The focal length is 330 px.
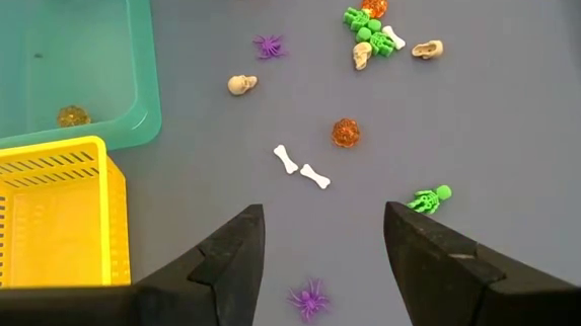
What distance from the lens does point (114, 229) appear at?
0.22 meters

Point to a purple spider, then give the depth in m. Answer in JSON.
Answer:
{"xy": [309, 300], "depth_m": 0.245}

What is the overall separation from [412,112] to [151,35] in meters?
0.24

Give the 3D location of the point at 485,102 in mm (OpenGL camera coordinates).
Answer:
(172, 53, -289)

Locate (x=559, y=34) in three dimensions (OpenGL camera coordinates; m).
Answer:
(0.253, 0.120, -0.308)

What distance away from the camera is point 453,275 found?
6.8 centimetres

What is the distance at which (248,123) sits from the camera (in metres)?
0.28

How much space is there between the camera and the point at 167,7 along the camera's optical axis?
0.31m

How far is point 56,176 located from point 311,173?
19.9 cm

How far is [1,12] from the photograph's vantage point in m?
0.28

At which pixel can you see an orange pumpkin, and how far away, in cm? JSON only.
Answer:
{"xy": [72, 115], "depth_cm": 26.5}

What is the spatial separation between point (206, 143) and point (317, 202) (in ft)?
0.35

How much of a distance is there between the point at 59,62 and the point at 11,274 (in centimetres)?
18.2

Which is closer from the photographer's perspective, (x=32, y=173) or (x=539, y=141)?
(x=32, y=173)

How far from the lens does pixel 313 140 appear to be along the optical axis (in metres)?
0.28

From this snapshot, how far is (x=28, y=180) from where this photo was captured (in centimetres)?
25.0

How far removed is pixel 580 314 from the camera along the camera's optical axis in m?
0.04

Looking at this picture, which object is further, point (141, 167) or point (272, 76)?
point (272, 76)

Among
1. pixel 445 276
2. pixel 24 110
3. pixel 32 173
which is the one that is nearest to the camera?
pixel 445 276
